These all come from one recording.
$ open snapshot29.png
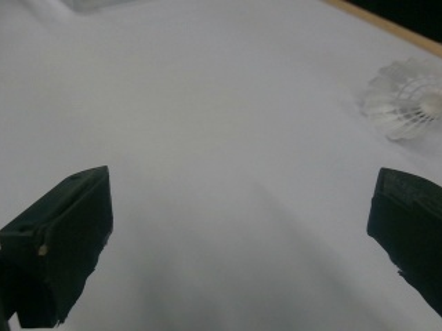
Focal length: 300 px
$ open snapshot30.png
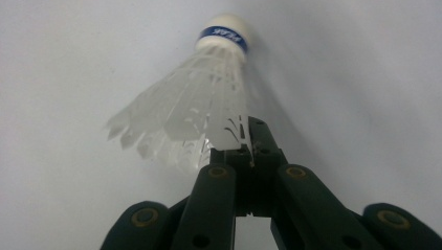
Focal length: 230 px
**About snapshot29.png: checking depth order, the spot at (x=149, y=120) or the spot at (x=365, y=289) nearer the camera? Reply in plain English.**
The spot at (x=365, y=289) sits closer.

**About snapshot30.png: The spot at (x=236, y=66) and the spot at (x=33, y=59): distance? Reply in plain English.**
13.7 cm or so.

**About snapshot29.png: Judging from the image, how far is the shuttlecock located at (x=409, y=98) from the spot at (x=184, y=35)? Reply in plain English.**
Roughly 22.2 cm.

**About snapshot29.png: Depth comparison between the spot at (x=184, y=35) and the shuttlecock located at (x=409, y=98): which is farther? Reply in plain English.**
It would be the spot at (x=184, y=35).

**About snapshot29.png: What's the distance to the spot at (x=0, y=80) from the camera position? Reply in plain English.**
23.4 cm.

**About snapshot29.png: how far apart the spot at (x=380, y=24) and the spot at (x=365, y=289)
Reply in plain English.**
About 37.0 cm.

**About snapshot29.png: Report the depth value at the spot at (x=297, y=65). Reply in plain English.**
30.7 cm from the camera.

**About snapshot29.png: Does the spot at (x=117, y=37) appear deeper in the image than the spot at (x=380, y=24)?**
No.

